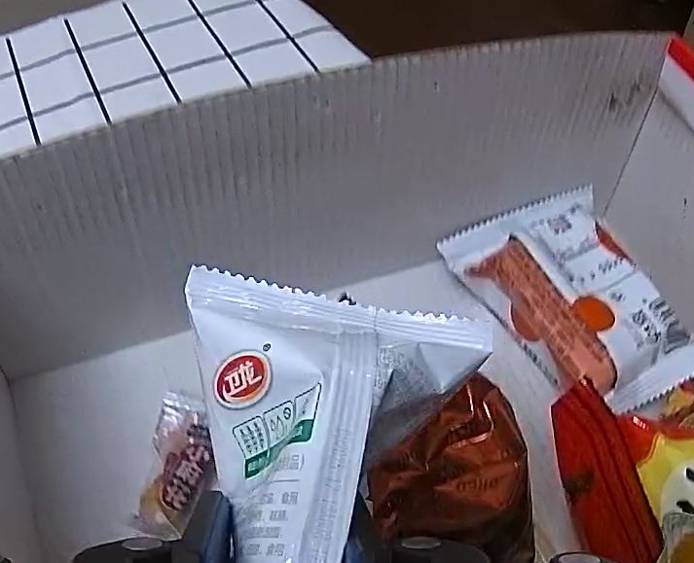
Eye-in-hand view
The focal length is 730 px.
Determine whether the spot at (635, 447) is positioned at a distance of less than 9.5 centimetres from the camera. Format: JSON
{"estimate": false}
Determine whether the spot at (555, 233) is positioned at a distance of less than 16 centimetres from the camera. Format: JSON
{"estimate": false}
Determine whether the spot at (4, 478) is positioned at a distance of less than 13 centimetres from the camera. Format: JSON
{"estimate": false}
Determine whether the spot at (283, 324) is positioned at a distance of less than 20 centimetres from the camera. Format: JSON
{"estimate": true}
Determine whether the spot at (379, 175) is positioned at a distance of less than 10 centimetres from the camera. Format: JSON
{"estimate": false}
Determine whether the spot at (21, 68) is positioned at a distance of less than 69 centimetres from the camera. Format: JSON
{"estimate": true}
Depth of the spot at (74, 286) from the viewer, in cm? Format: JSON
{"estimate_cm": 23.4}
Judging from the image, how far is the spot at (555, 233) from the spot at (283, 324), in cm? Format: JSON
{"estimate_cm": 16.7}
